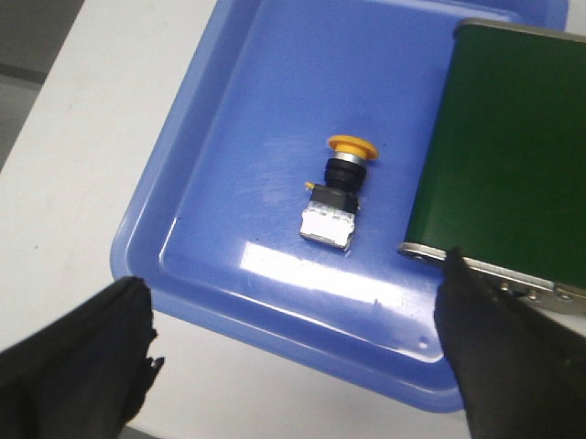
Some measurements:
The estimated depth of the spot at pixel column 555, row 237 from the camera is 24.9 centimeters.
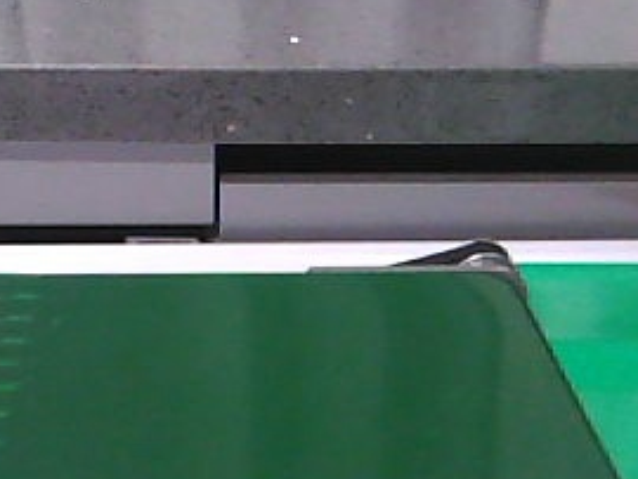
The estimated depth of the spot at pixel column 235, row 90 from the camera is 57.0 centimeters.
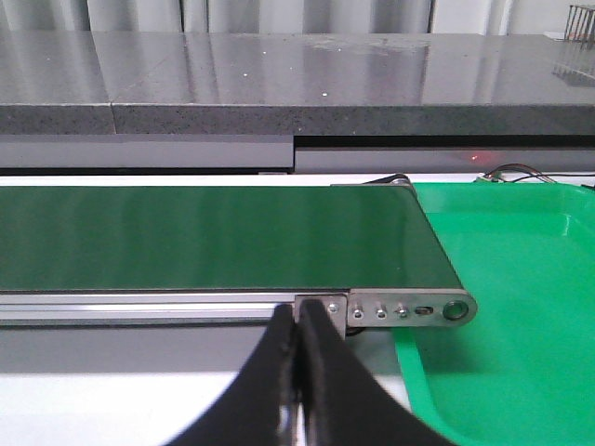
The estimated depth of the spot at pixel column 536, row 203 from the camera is 51.0 centimeters.
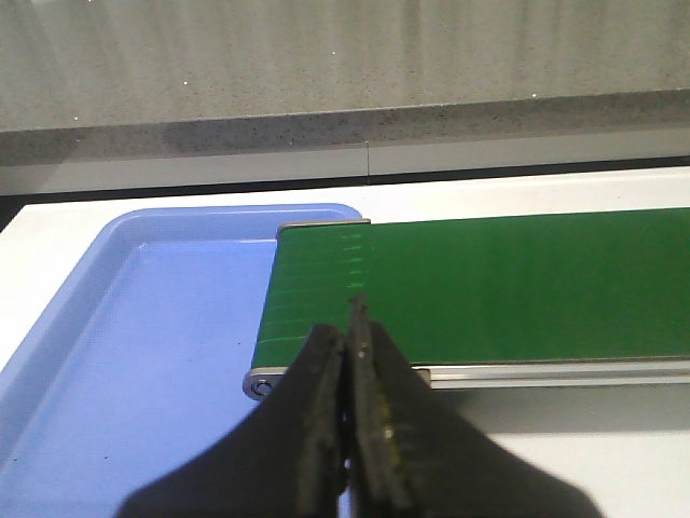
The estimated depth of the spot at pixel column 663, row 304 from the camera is 34.5 centimeters.
